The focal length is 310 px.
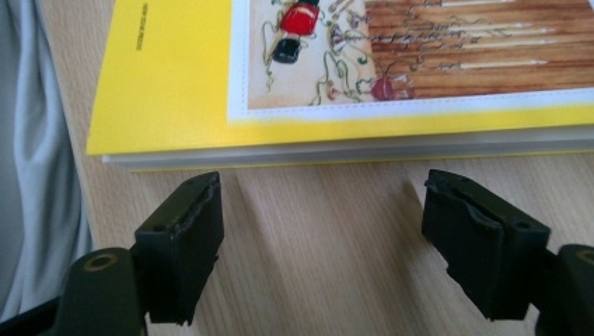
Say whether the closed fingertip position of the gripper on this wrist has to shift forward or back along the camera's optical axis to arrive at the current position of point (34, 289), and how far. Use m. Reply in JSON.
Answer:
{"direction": "forward", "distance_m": 0.049}

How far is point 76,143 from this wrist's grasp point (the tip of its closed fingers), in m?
0.092

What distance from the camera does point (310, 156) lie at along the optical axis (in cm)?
10.5

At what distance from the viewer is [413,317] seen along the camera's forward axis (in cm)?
10.0

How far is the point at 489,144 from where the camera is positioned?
10.3cm

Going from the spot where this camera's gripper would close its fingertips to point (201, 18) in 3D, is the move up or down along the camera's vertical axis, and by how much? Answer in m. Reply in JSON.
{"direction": "up", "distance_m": 0.061}

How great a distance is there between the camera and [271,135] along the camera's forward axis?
0.098 m

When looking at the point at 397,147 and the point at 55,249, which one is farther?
the point at 55,249

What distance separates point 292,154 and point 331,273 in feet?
0.138

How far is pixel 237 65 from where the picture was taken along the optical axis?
4.14 inches

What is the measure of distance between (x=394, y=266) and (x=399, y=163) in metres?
0.036

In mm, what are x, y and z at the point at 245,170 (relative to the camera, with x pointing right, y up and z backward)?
(-18, -1, -109)

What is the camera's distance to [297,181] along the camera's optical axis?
10.8 cm

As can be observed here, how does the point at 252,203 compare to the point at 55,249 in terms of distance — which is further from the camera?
the point at 55,249

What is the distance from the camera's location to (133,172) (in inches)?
4.34

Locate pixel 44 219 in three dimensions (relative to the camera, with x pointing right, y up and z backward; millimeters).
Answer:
(-133, -27, -159)

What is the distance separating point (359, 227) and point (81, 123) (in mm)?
109

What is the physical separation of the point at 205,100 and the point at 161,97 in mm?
15

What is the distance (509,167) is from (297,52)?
8.6 cm

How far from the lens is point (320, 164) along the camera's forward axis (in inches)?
4.30

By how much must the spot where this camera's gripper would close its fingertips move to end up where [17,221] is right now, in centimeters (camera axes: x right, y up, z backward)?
(-15.2, -2.1, -4.3)

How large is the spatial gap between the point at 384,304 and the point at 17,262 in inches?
7.19

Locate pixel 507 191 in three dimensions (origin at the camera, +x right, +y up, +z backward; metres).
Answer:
(0.075, -0.008, -0.107)

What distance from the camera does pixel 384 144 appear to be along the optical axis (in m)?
0.101

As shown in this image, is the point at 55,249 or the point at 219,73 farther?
the point at 55,249
